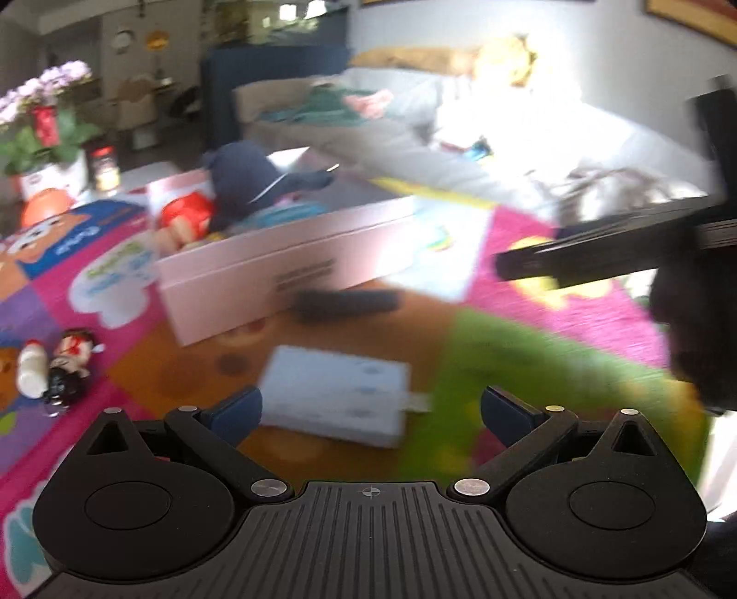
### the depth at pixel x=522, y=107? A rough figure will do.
40 in from the camera.

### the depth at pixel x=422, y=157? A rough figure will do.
37 in from the camera.

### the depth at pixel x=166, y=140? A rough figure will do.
119 in from the camera.

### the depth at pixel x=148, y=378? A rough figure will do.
7 in from the camera.

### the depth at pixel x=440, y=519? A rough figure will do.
2 in from the camera.

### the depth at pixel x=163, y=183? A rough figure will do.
12 in from the camera.

